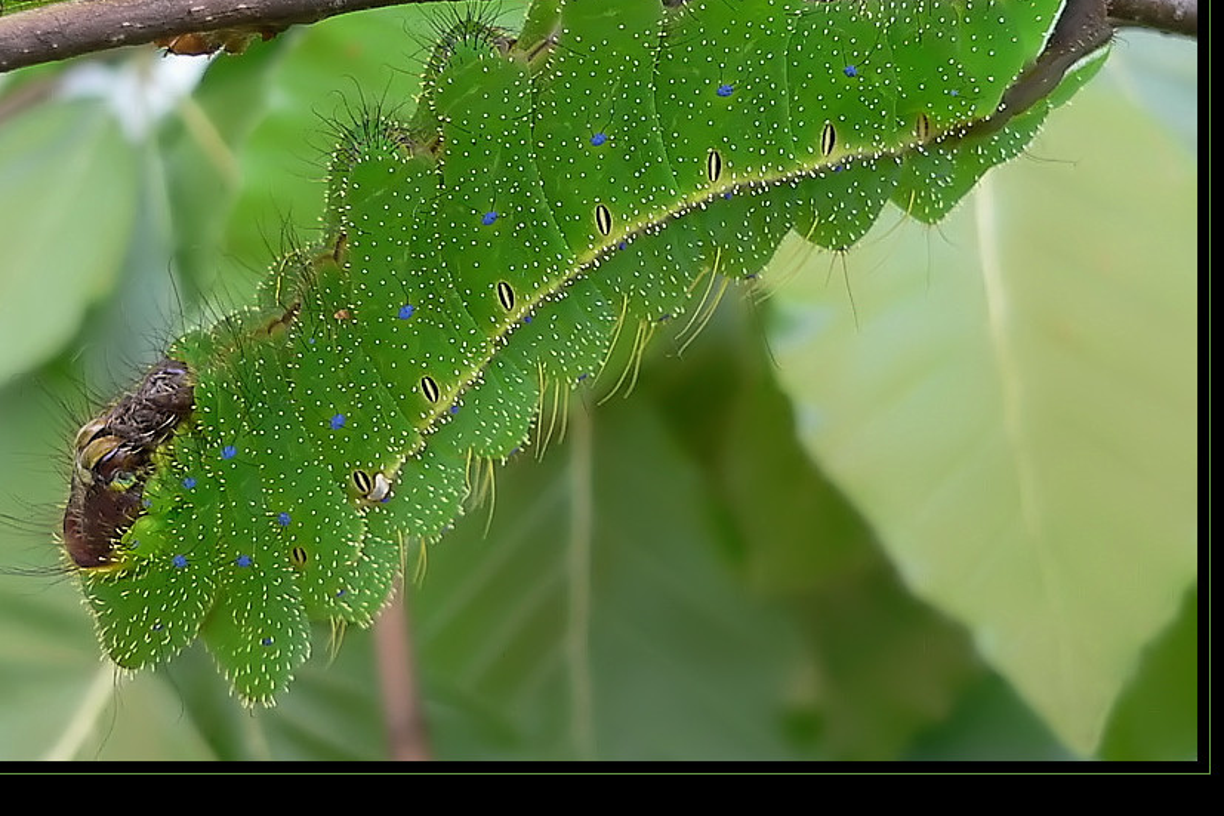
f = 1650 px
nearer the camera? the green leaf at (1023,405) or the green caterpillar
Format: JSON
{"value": "green caterpillar"}

